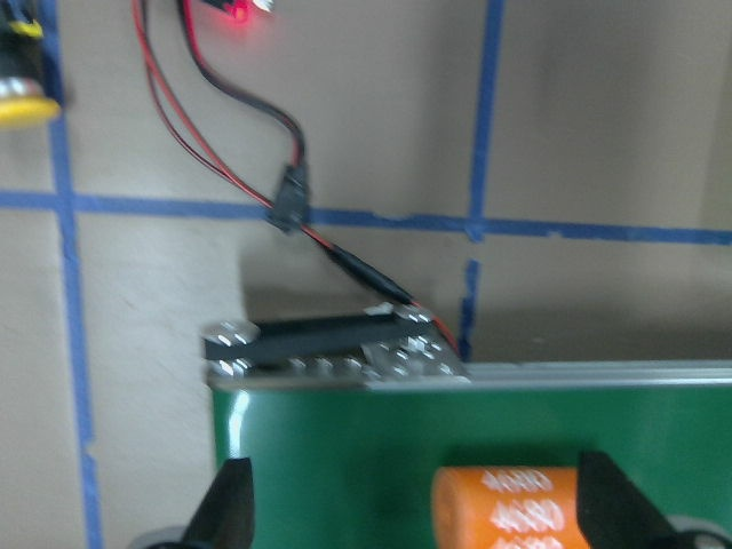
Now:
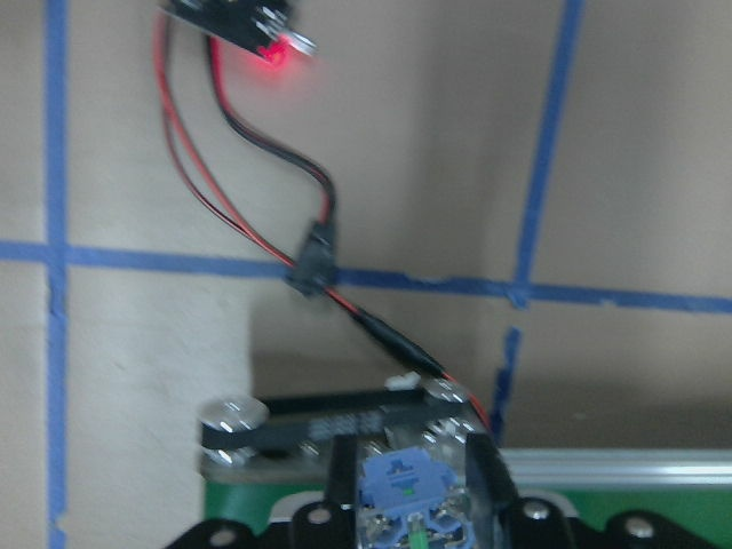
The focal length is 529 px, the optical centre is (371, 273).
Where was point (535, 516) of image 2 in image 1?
on the gripper
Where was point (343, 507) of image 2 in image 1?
on the gripper
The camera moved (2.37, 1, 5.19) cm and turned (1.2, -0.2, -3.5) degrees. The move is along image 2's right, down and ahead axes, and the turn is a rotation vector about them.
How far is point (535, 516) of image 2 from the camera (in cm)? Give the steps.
In image 1: it moves with the camera, so can't triangulate
Estimated depth ~ 11.0 cm
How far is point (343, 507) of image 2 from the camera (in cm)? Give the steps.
In image 1: it moves with the camera, so can't triangulate
Estimated depth ~ 11.7 cm
